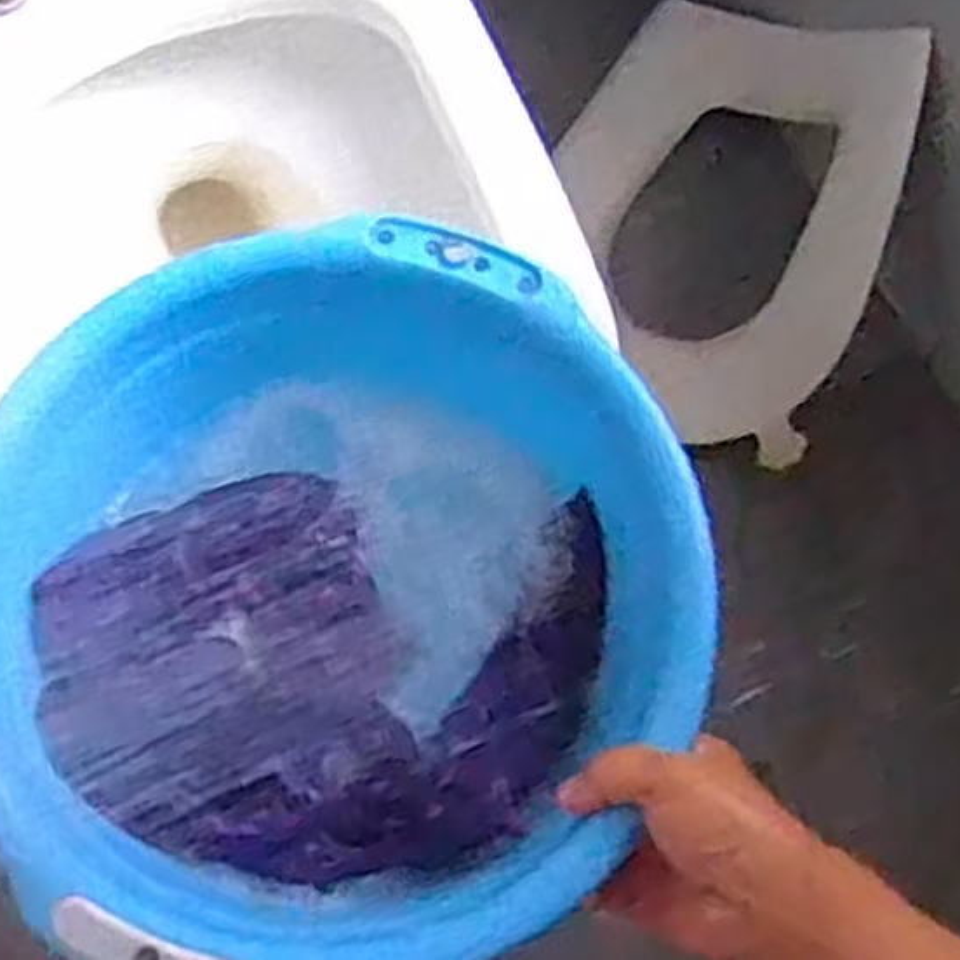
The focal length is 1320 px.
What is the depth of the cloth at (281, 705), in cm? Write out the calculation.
Edges: (34, 646), (602, 646)
Physical size ≈ 27.6 cm
Apparent size = 602 - 34 = 568 px
Distance from the camera = focal length * physical size / apparent size = 1320 * 27.6 / 568 = 64.1 cm
